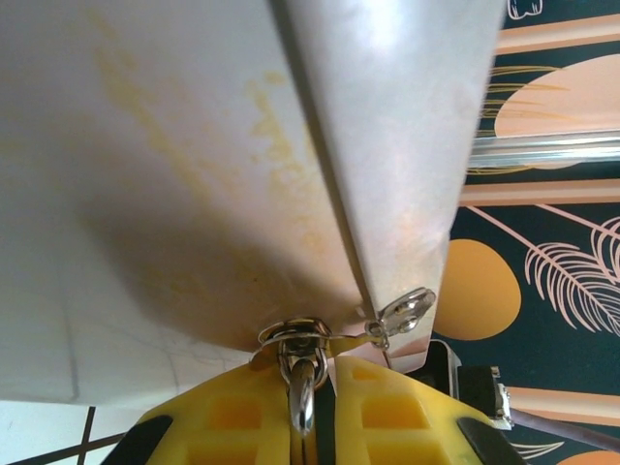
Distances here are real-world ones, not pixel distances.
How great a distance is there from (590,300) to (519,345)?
133 millimetres

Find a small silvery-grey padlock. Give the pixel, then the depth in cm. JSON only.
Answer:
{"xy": [300, 393], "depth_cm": 6.3}

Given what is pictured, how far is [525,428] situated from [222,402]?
677 mm

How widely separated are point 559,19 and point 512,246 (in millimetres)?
356

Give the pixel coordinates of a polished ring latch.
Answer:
[291, 334]

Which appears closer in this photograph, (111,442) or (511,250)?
(111,442)

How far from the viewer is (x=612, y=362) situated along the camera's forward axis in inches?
22.86

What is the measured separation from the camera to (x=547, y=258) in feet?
2.123

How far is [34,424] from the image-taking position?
0.468 ft

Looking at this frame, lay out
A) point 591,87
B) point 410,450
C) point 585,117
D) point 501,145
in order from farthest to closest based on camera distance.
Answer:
1. point 501,145
2. point 585,117
3. point 591,87
4. point 410,450

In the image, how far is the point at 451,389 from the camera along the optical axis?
0.178 m

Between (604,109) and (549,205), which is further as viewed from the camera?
(549,205)

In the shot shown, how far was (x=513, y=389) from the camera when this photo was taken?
0.603 meters

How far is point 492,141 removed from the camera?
70.0cm

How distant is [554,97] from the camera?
580 millimetres

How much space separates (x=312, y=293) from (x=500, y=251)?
69.2cm

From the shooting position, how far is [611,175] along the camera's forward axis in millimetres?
658

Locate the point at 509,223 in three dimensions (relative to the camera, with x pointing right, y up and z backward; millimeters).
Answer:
(359, 20, -681)

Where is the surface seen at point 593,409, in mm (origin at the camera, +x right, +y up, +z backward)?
(428, -262, -570)
